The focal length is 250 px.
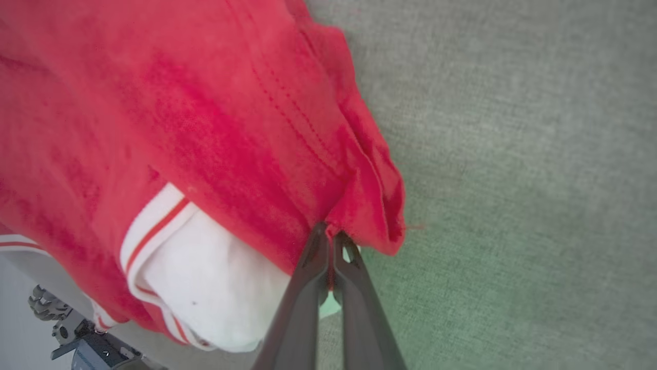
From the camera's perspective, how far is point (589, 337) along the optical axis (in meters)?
0.105

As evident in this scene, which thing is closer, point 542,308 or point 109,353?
point 542,308

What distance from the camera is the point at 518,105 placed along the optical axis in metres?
0.104

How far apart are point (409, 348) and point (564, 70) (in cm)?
14.0

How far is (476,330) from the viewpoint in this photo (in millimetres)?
115

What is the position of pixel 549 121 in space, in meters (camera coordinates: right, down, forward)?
(0.091, -0.034, 0.102)

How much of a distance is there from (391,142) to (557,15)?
0.084m

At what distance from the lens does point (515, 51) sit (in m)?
0.103

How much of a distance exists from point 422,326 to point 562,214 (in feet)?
0.254

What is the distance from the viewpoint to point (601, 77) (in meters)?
0.097

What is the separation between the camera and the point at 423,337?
0.396 ft

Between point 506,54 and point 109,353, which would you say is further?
point 109,353

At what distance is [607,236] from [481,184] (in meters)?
0.056

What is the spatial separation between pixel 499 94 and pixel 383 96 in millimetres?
48

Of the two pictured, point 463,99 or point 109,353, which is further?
point 109,353

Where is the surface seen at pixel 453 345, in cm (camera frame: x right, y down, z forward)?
(5.9, 6.7, 11.8)

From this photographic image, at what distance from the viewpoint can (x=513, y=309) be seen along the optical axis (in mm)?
111

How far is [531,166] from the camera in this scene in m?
0.104

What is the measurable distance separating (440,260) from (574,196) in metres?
0.060

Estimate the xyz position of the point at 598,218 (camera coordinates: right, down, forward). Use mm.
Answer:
(111, 6, 100)

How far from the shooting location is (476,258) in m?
0.112
